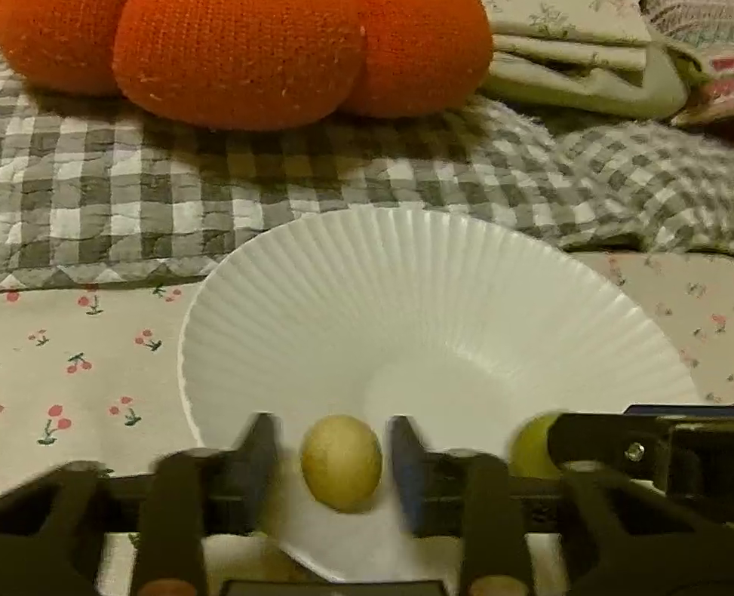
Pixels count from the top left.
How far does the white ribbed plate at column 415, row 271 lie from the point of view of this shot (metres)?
It's about 0.278 metres away.
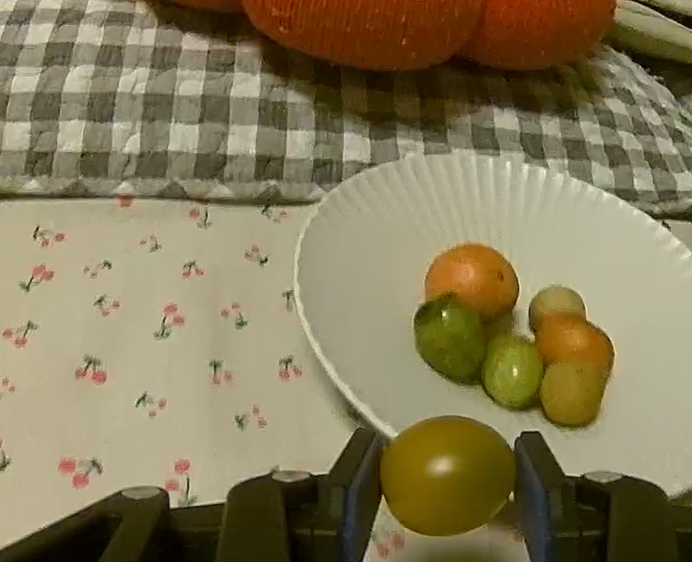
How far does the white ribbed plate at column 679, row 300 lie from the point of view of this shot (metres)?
It's about 0.318 metres away.
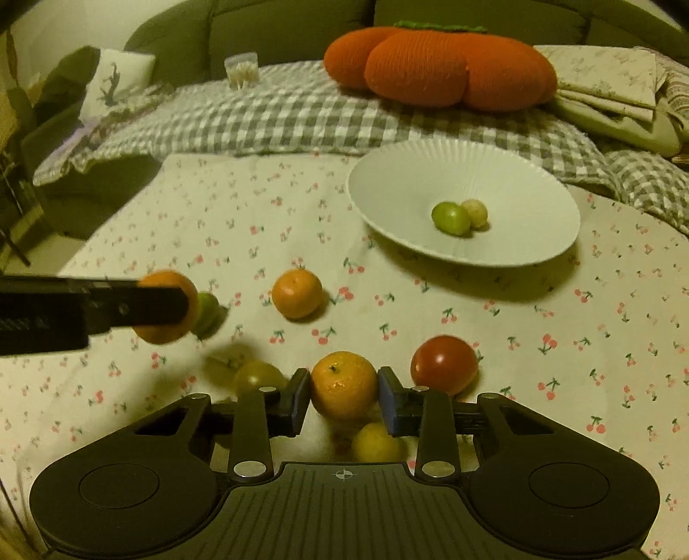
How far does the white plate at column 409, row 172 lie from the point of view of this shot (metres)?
It's about 0.309 metres away.
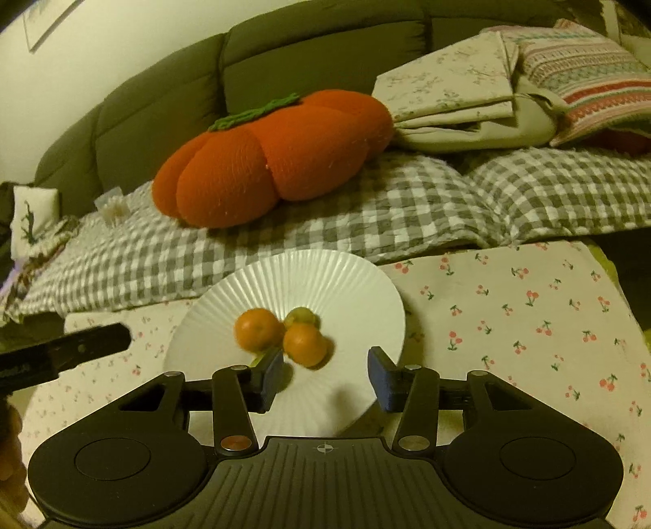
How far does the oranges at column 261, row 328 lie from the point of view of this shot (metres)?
It's about 0.254 metres away.
